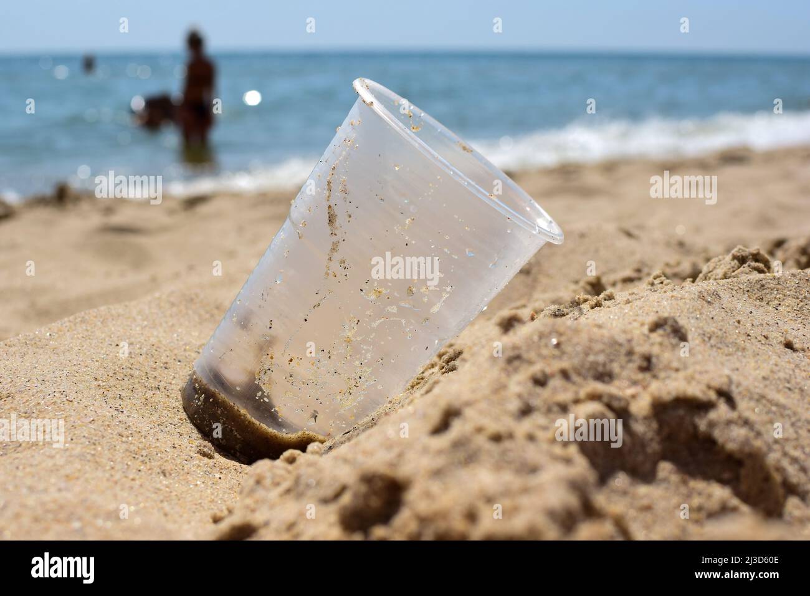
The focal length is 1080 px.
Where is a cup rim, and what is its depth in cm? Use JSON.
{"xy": [455, 173], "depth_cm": 27.6}
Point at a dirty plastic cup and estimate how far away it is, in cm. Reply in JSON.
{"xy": [361, 280], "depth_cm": 28.8}
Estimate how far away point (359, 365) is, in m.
0.296
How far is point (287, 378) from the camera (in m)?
0.299
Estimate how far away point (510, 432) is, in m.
0.238
